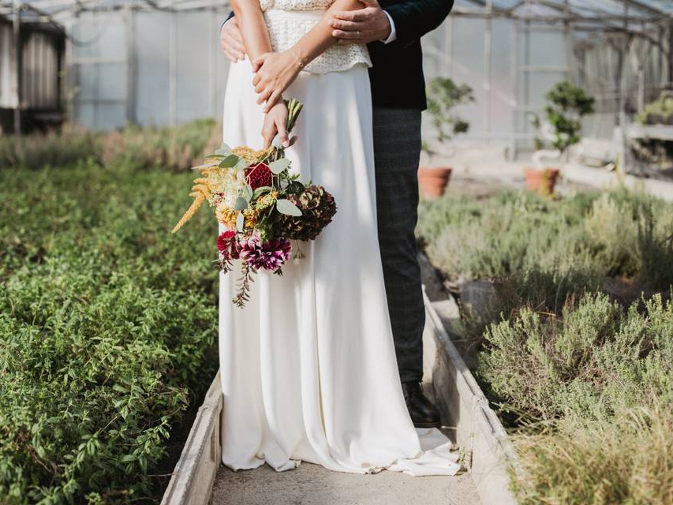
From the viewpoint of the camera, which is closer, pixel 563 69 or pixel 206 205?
pixel 206 205

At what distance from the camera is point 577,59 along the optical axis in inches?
714

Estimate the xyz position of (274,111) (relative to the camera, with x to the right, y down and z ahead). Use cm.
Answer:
(-18, -41, 228)

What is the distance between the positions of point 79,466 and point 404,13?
5.20 ft

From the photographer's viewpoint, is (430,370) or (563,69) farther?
(563,69)

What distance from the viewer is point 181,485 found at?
1.89m

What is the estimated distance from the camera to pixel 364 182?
238 cm

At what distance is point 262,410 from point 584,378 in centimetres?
105

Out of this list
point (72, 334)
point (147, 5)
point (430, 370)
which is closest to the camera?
point (72, 334)

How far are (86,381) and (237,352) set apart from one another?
468 millimetres

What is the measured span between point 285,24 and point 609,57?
16727 mm

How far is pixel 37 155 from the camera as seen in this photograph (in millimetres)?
9356

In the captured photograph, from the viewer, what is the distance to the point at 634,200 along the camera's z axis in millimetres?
5316

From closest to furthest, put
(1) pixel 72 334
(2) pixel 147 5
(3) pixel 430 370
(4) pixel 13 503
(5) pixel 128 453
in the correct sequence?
(4) pixel 13 503, (5) pixel 128 453, (1) pixel 72 334, (3) pixel 430 370, (2) pixel 147 5

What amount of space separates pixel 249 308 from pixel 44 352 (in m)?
0.64

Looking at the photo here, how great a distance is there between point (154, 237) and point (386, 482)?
257cm

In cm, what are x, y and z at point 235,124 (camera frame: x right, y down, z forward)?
(-32, -41, 245)

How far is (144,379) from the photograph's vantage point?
92.0 inches

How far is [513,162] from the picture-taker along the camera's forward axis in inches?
605

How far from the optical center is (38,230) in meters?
4.64

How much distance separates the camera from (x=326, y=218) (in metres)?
2.22

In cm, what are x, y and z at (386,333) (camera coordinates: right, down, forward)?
(16, 25, 242)
